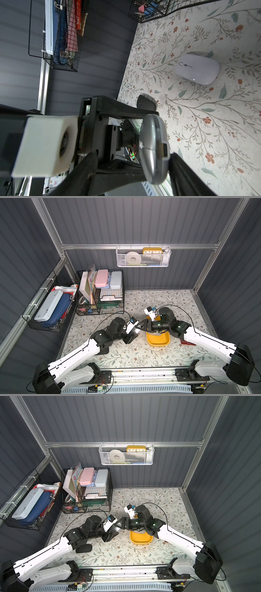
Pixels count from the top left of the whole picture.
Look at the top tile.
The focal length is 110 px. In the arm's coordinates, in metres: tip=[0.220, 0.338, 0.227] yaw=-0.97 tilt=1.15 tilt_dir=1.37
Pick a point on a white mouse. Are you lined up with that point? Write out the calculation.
White mouse: pixel (198, 69)
Where the gripper would land if lowered vertically: (133, 158)
Gap right in the picture ≈ -0.029 m, after correcting for the viewing angle (in raw pixels, the point is right of the landing spot)
Gap up in the picture ≈ 0.146 m
Picture right, in the arm's axes = (cos(yaw), sin(yaw)) = (cos(-0.97), sin(-0.97)) = (0.565, -0.825)
Picture up, in the arm's axes = (-sin(yaw), cos(yaw)) = (0.825, 0.565)
Move = gap right × picture right + gap up × picture up = -0.029 × (0.565, -0.825) + 0.146 × (0.825, 0.565) = (0.104, 0.106) m
New position = tip + move = (0.220, 0.338) + (0.104, 0.106) = (0.324, 0.444) m
Distance to move = √(0.104² + 0.106²) = 0.148 m
Lined up (within 0.02 m)? 0.148 ≥ 0.02, so no
